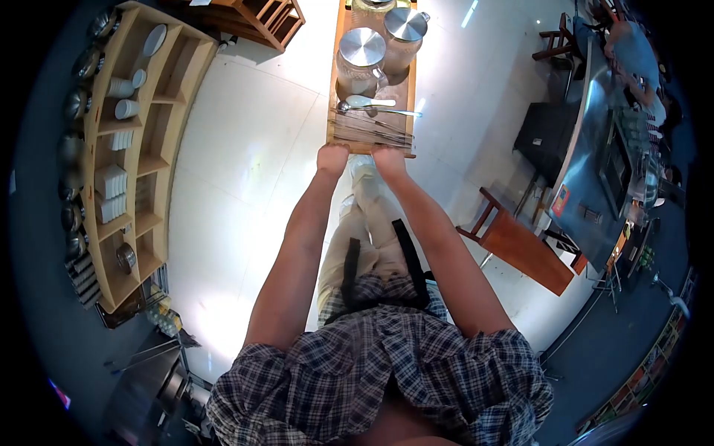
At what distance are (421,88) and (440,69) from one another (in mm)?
185

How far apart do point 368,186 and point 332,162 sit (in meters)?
0.532

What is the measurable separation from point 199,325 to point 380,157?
254.7 cm

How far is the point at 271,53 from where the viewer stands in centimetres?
107.0

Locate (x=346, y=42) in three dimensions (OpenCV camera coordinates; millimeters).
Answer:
(-19, -328, 342)

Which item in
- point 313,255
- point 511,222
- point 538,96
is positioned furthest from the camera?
point 538,96

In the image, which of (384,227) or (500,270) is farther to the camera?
(500,270)

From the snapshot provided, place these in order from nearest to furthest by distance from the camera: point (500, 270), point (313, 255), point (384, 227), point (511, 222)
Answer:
point (313, 255) → point (384, 227) → point (511, 222) → point (500, 270)

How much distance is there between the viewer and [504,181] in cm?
136.8

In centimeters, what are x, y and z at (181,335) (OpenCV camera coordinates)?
(-202.4, 140.0, 177.5)

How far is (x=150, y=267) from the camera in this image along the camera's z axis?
1.442m

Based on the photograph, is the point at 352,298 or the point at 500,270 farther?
the point at 500,270

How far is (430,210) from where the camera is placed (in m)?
0.400

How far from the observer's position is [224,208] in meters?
1.360

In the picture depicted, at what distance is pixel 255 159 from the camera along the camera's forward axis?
1272 millimetres

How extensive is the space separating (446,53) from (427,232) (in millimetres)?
1292

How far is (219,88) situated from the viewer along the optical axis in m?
1.091

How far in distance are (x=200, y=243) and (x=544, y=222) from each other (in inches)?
110.73

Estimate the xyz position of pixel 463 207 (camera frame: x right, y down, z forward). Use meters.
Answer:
(0.712, -0.052, 1.399)

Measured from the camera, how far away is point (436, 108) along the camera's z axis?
1.228m

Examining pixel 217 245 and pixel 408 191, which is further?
pixel 217 245

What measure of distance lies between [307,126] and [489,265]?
173.0 cm

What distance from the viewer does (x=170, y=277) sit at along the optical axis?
1.582m
